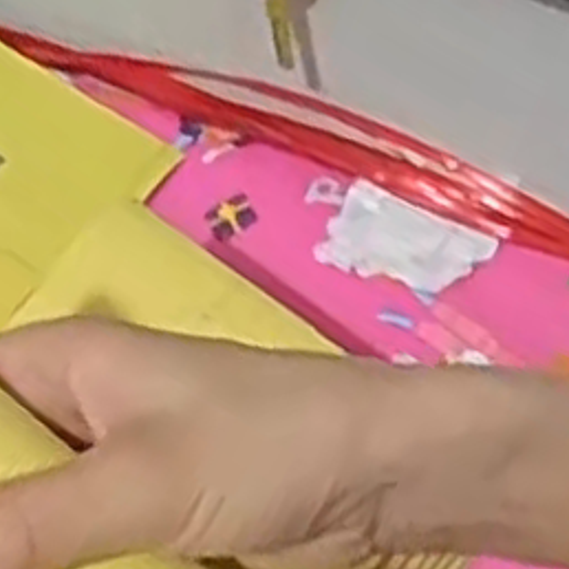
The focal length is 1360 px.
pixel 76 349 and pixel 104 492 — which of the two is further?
pixel 76 349

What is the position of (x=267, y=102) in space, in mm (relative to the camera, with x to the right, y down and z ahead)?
(-7, -83, 619)

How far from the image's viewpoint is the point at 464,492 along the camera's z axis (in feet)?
1.04

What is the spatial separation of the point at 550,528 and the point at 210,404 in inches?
3.68

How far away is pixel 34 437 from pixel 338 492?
7.1 centimetres

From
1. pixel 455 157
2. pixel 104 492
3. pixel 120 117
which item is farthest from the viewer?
pixel 120 117

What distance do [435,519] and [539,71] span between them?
0.811 ft

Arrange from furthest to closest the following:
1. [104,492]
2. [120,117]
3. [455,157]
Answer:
[120,117]
[455,157]
[104,492]

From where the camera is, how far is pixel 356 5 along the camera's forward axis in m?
0.55

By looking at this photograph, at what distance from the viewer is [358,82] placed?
0.58m

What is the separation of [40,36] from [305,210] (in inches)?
6.88

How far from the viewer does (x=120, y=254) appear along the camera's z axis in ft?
1.63

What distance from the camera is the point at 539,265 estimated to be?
56.6 centimetres

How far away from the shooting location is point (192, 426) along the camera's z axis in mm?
296

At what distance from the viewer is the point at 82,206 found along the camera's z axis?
61.2 centimetres

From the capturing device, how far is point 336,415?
30.1 centimetres

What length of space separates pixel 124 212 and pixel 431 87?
0.14 m

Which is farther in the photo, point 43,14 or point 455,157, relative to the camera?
point 43,14

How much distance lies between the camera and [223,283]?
0.49 metres

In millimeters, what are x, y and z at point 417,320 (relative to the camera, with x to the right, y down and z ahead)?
(54, 15, 552)

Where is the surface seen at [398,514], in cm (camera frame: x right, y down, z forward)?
(2.6, 5.4, 31.8)
